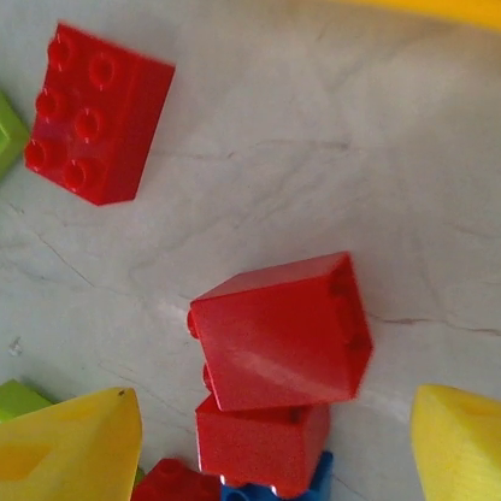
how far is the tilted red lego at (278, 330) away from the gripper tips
27 millimeters
